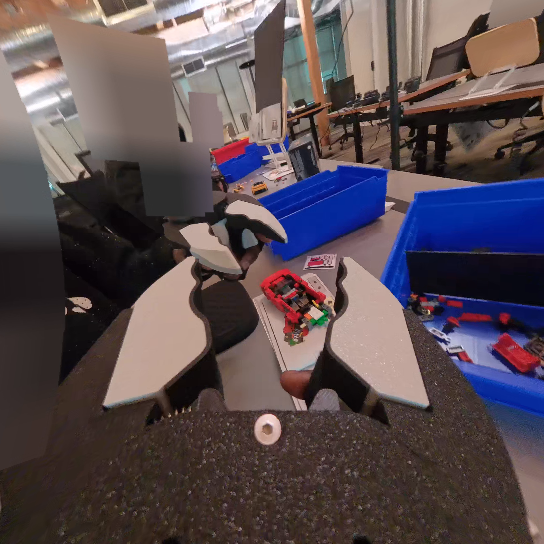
quick check: the point at <353, 232> or the point at <451, 0> closer to cam?
the point at <353, 232>
How far would I have to move to get from the point at <407, 166> to the point at <124, 305> in a straight line?
117.4 inches
Work out how far the point at <143, 272> is from the camera's viewpoint.
15.5 inches
Which is farther from the spot the photo was taken from, the point at <214, 20> or the point at <124, 305>?
the point at <214, 20>
depth check: the point at <407, 166> vs the point at <212, 351>, which is farther
the point at <407, 166>
Straight-line distance, the point at <353, 232> to the point at <451, 0>?
213.9 inches
From the point at <143, 272>, how far is the point at <212, 351>?
14.8 inches
